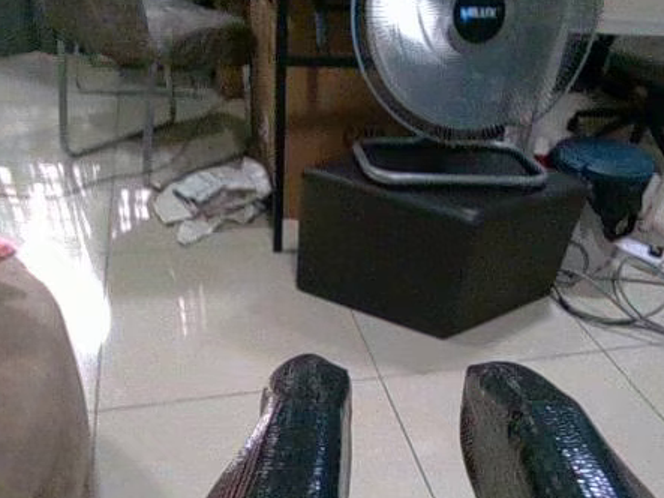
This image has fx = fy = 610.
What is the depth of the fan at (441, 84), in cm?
108.3
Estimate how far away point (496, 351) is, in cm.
122.7
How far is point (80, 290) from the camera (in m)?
1.251
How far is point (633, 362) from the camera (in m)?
1.244
